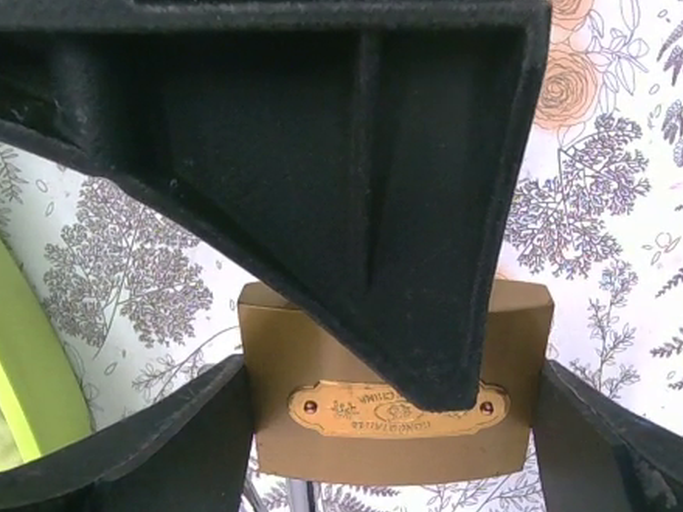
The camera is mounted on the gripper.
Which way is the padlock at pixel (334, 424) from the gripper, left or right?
left
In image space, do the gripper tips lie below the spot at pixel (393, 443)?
no
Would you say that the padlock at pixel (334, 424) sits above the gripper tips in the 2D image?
no
